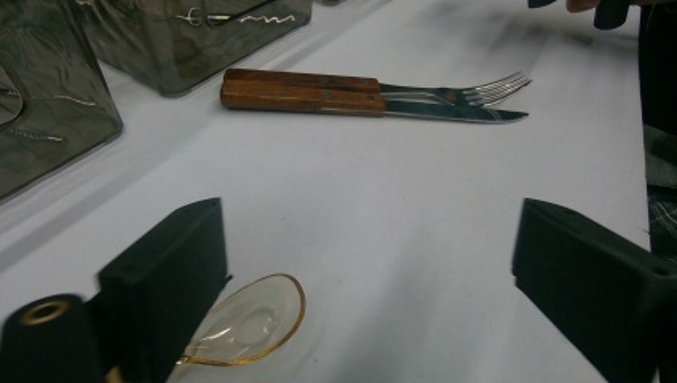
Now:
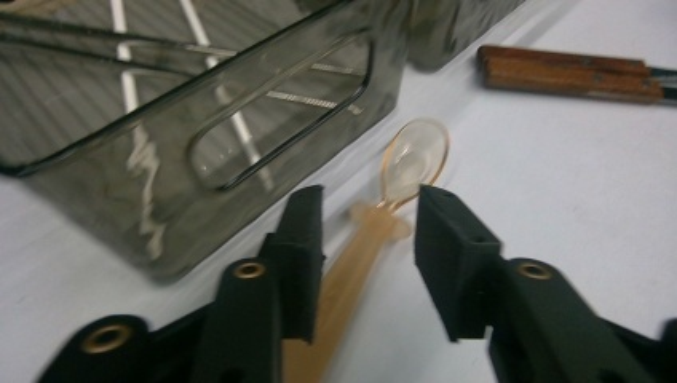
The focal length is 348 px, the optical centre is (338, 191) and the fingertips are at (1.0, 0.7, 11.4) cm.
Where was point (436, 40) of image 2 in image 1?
[168, 65]
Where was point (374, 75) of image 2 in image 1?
[36, 96]
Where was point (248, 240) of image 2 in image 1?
out of view
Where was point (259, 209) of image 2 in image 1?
out of view
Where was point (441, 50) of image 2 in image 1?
[177, 74]
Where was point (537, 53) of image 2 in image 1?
[279, 74]
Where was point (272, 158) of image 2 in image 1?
out of view
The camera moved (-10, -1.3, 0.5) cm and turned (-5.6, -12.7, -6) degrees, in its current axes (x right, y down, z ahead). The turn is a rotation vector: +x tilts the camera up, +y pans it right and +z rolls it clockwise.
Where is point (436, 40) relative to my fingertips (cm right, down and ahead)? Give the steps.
Match in image 1: (168, 65)
Lens distortion: small
Without the rotation = (168, 65) rotated by (5.6, 12.7, 6) degrees = (265, 23)
Shift in x = 265 - 436 = -171 px
Pixels from centre = 265 - 338 = -73 px
Depth = (focal length * move right - pixels from centre * move ahead) / shift = (348 * (-10) - (-73) * 0.5) / (-171) = (-3480 - (-36.5)) / (-171) = -3443.5 / (-171) = 20.1 cm
Right of the camera = (x - centre x) * depth / focal length = (436 - 338) * 20.1 / 348 = 5.7 cm
Down from the camera = (y - centre y) * depth / focal length = (40 - 191) * 20.1 / 348 = -8.7 cm
From the fingertips = (right, down, depth) - fingertips = (5.7, -8.7, 20.1) - (1.0, 0.7, 11.4) = (4.7, -9.4, 8.7) cm
Is that point where the fingertips would close? no
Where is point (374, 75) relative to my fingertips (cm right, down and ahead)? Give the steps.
Match in image 1: (36, 96)
Lens distortion: small
Without the rotation = (36, 96) rotated by (5.6, 12.7, 6) degrees = (155, 51)
Shift in x = 155 - 374 = -219 px
Pixels from centre = 155 - 338 = -183 px
Depth = (focal length * move right - pixels from centre * move ahead) / shift = (348 * (-10) - (-183) * 0.5) / (-219) = (-3480 - (-91.5)) / (-219) = -3388.5 / (-219) = 15.5 cm
Right of the camera = (x - centre x) * depth / focal length = (374 - 338) * 15.5 / 348 = 1.6 cm
Down from the camera = (y - centre y) * depth / focal length = (75 - 191) * 15.5 / 348 = -5.2 cm
From the fingertips = (right, down, depth) - fingertips = (1.6, -5.2, 15.5) - (1.0, 0.7, 11.4) = (0.6, -5.9, 4.1) cm
Is that point where the fingertips would close? no
